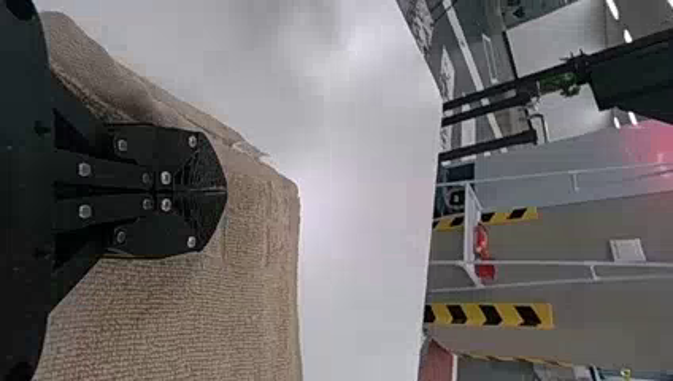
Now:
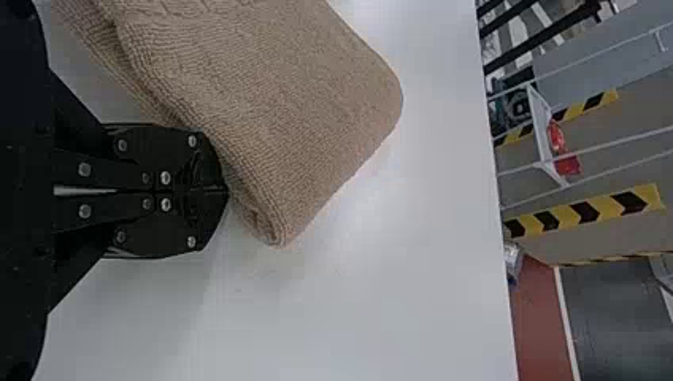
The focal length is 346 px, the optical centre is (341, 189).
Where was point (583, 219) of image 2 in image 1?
[487, 321]
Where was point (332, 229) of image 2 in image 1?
out of view
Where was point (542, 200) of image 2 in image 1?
[456, 294]
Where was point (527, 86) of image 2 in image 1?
[466, 185]
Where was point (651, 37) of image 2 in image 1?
[569, 176]
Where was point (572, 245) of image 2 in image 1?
[473, 340]
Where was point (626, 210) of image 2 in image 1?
[523, 322]
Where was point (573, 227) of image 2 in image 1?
[478, 326]
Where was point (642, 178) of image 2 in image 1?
[541, 297]
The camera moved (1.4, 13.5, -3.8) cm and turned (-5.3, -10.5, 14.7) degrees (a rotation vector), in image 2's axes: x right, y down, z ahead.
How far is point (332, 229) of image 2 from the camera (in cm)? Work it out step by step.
Same point in image 1: out of view, so can't triangulate
Estimated depth ≈ 25.3 cm
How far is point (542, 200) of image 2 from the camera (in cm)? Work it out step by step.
Same point in image 1: (456, 294)
Lens distortion: small
Without the rotation = (456, 294) rotated by (5.3, 10.5, -14.7) degrees = (549, 225)
Shift in y = 225 - 200 = 25 px
Pixels from centre = 225 - 189 = 36 px
Depth = (focal length × move down - pixels from centre × move ahead) / shift = (346 × 13.5 - 36 × (-3.8)) / 25 = (4671 - (-136.8)) / 25 = 4807.8 / 25 = 192.3 cm
